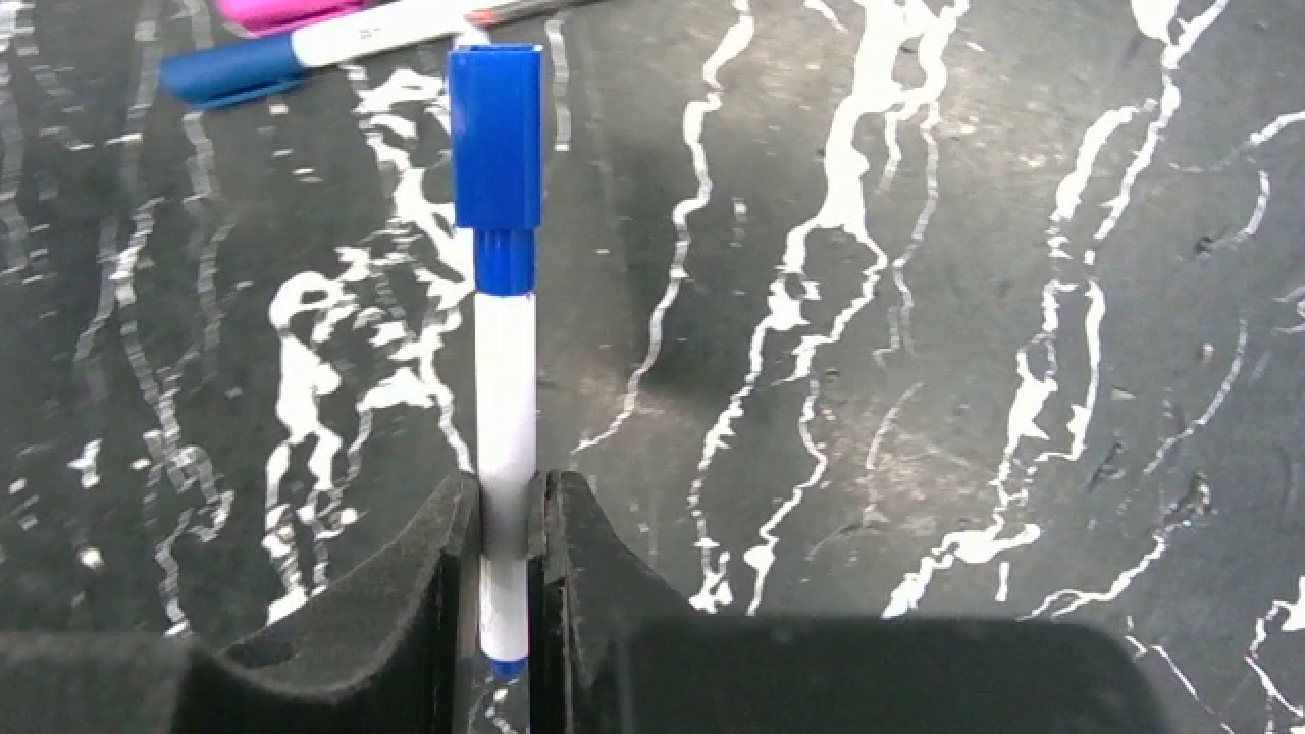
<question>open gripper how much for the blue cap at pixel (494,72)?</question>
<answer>12 mm</answer>
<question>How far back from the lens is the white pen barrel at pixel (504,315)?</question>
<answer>129 mm</answer>
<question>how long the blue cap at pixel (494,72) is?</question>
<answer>34 mm</answer>
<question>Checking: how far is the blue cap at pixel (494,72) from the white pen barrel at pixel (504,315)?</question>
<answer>34 mm</answer>
